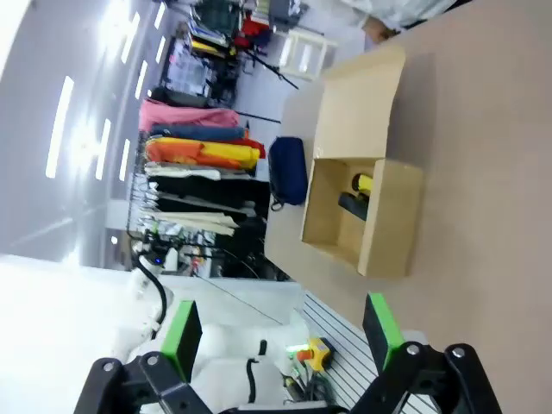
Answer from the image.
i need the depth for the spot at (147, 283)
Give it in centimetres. Approximately 106 centimeters.
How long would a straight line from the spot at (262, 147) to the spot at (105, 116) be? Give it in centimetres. Approximately 363 centimeters.
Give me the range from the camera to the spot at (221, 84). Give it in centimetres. Approximately 632 centimeters.
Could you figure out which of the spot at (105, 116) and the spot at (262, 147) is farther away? The spot at (105, 116).
